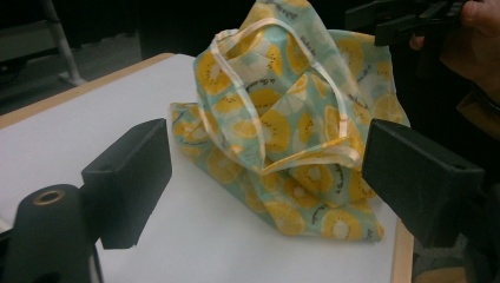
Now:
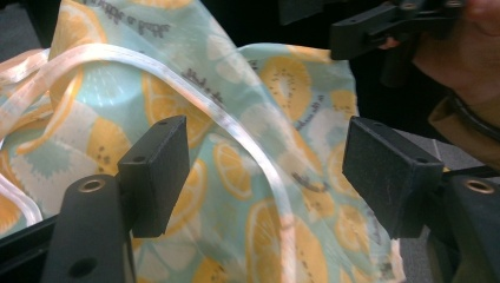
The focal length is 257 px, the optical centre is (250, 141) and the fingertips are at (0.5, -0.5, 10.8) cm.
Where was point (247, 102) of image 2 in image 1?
[328, 54]
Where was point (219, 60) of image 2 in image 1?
[317, 32]
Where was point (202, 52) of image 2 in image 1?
[309, 28]
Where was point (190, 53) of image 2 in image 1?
[304, 29]
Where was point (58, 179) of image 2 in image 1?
[253, 66]
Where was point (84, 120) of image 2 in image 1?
[266, 44]
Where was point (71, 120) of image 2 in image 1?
[260, 44]
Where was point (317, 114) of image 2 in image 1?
[366, 77]
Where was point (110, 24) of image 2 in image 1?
[277, 11]
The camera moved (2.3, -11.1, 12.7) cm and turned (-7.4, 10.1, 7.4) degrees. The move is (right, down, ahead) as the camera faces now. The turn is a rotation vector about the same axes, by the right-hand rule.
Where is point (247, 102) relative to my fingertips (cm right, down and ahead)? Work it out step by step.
Same point in image 1: (328, 54)
Lens distortion: small
Corrected for the turn = (328, 54) rotated by (7.4, -10.1, -7.4) degrees = (269, 12)
Disparity in y = 12 - 102 = -90 px
Pixels from centre = 12 - 141 = -129 px
Depth = (focal length * move down - pixels from centre * move ahead) / disparity = (257 * (-11.1) - (-129) * 12.7) / (-90) = (-2852.7 - (-1638.3)) / (-90) = -1214.4 / (-90) = 13.5 cm
Right of the camera = (x - centre x) * depth / focal length = (247 - 250) * 13.5 / 257 = -0.2 cm
Down from the camera = (y - centre y) * depth / focal length = (102 - 141) * 13.5 / 257 = -2.0 cm
From the fingertips = (right, down, depth) - fingertips = (-0.2, -2.0, 13.5) - (0.5, -0.5, 10.8) = (-0.7, -1.5, 2.7) cm
Would the fingertips close on that exact spot? no
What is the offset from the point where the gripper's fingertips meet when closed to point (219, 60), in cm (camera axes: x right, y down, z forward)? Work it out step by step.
Same point in image 1: (317, 32)
Lens distortion: small
Corrected for the turn = (317, 32) rotated by (7.4, -10.1, -7.4) degrees = (256, -11)
Disparity in y = -11 - 60 = -71 px
Pixels from centre = -11 - 141 = -152 px
Depth = (focal length * move down - pixels from centre * move ahead) / disparity = (257 * (-11.1) - (-152) * 12.7) / (-71) = (-2852.7 - (-1930.4)) / (-71) = -922.3 / (-71) = 13.0 cm
Right of the camera = (x - centre x) * depth / focal length = (219 - 250) * 13.0 / 257 = -1.6 cm
Down from the camera = (y - centre y) * depth / focal length = (60 - 141) * 13.0 / 257 = -4.1 cm
From the fingertips = (right, down, depth) - fingertips = (-1.6, -4.1, 13.0) - (0.5, -0.5, 10.8) = (-2.1, -3.6, 2.2) cm
Would the fingertips close on that exact spot? no
